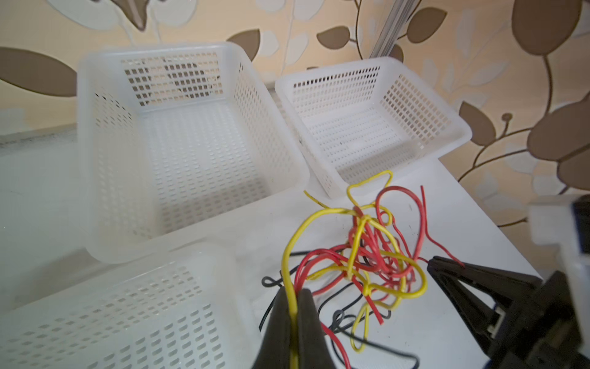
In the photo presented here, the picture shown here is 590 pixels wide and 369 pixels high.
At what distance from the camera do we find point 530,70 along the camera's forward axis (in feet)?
1.28

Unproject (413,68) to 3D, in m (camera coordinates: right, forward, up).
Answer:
(0.335, 0.578, 0.305)

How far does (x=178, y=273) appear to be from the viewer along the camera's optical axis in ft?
0.74

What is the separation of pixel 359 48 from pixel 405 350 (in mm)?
666

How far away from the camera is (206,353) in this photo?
259 millimetres

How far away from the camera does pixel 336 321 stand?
306 millimetres

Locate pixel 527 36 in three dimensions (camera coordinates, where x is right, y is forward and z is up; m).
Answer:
(0.435, 0.383, 0.258)

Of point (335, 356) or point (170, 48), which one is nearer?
point (335, 356)

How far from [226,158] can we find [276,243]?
0.18m

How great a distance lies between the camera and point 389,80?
0.52m

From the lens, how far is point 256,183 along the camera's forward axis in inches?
15.13

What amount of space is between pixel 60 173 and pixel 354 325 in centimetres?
52.0

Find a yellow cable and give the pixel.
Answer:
[286,255]

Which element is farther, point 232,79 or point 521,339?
point 232,79

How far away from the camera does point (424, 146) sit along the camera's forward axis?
0.49m

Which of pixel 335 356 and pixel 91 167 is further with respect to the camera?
pixel 335 356

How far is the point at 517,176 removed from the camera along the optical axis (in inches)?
17.74

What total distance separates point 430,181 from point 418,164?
16.4 centimetres
